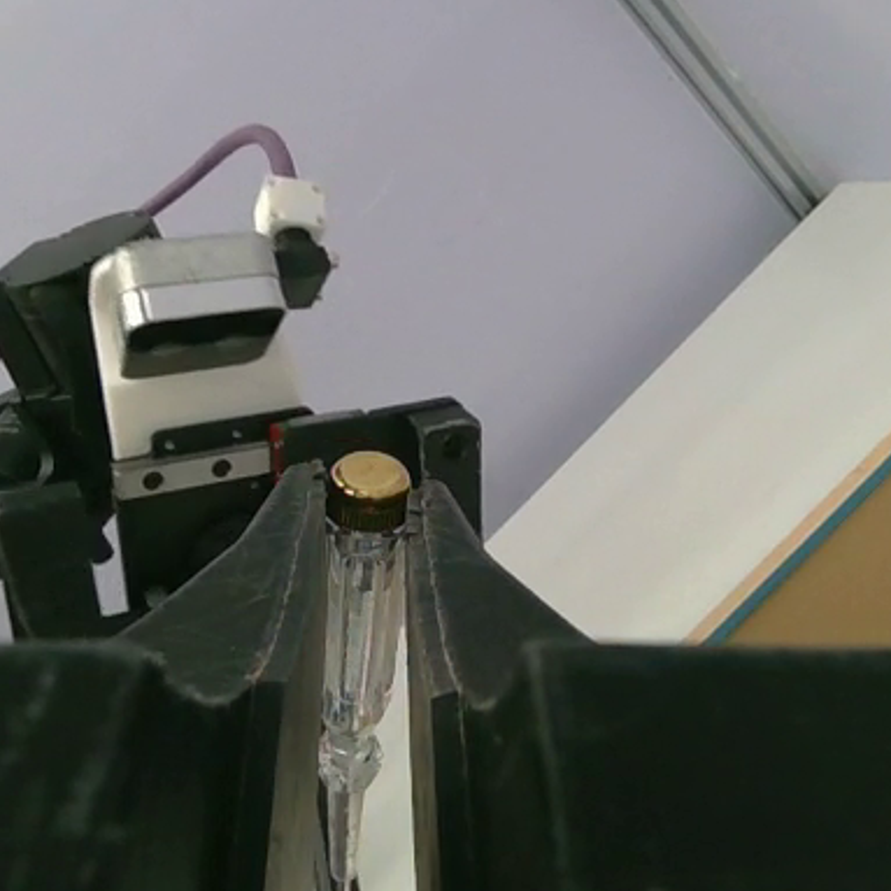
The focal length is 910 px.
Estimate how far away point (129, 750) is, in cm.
4.0
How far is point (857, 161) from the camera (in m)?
0.802
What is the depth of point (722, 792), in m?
0.030
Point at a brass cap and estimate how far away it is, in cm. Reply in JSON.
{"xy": [368, 485], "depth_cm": 13.8}
